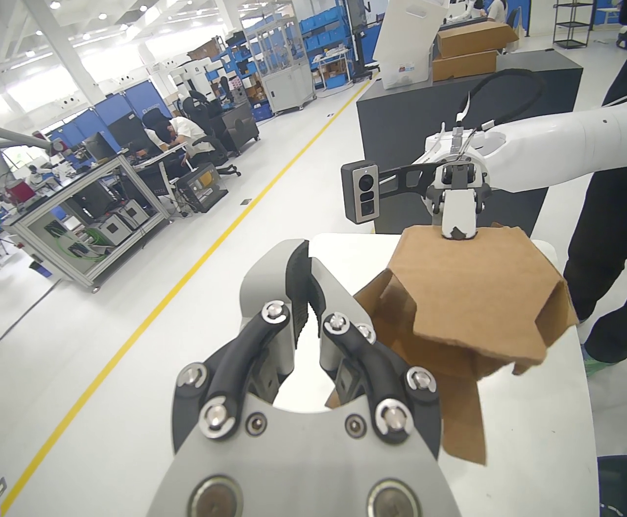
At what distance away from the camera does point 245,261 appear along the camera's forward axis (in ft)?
6.187

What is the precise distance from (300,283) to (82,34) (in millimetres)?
8230

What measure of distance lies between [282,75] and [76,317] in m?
5.398

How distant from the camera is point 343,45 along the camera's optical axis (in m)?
5.030

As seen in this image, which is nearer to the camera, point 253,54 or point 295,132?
point 295,132

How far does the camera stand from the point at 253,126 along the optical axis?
167.77 inches

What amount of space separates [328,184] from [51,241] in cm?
269.3

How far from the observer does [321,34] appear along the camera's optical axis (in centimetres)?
486.9

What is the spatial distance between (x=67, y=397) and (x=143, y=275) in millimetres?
1118

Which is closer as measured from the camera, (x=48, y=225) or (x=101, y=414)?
(x=101, y=414)

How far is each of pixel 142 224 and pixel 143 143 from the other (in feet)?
2.957

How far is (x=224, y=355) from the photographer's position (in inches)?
3.13

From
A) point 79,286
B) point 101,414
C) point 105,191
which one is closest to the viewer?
point 101,414

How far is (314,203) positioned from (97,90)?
235.27 inches

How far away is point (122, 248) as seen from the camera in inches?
96.83

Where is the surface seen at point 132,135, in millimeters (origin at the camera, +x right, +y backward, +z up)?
(-1849, -2393, 1347)

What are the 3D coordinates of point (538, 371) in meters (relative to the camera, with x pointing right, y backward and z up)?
(0.367, -0.340, -0.174)

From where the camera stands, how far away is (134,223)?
2580 mm

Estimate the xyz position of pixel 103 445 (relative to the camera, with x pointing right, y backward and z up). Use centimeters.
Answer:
(-111.5, -116.9, -101.0)

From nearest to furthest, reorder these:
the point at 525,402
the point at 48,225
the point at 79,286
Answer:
1. the point at 525,402
2. the point at 48,225
3. the point at 79,286

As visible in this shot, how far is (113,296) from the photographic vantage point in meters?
2.148

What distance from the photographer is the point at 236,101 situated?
426.7 cm

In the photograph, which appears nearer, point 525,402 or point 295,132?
point 525,402
